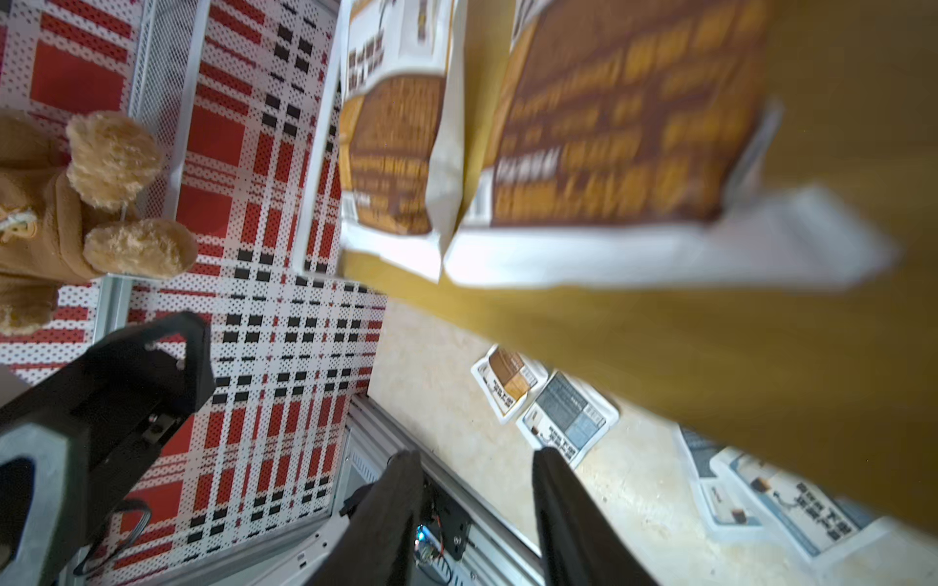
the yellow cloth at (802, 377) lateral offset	Right 0.064m
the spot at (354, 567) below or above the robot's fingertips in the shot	Below
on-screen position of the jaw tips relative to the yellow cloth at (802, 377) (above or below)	Below
